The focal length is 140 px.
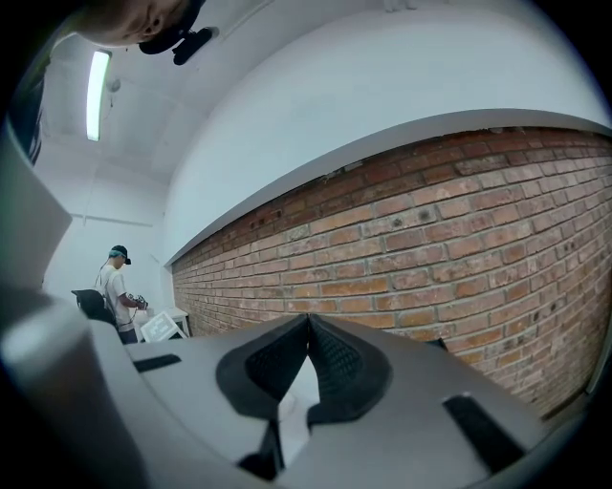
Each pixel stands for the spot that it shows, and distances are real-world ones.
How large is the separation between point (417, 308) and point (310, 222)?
0.474m

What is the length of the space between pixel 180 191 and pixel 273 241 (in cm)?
173.6

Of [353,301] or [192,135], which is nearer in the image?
[353,301]

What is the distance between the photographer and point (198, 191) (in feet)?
3.135

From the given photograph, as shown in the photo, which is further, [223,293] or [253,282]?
[223,293]

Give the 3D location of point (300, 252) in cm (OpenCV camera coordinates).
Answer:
(-2.7, 3.5, 57.8)

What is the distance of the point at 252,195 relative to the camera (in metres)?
0.555

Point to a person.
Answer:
(117,287)

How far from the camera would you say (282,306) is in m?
0.605

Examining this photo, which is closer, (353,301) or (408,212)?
(408,212)

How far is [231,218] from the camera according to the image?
733mm

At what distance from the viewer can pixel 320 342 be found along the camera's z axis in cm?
8.8

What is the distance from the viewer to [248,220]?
77.9cm

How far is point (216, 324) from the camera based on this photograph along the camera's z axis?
0.937 m

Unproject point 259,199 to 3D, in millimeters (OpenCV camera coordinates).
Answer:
(-209, -197, 601)

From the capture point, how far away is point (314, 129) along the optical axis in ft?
1.374

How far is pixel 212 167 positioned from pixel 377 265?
1156 mm

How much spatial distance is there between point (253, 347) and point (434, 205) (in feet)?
1.732
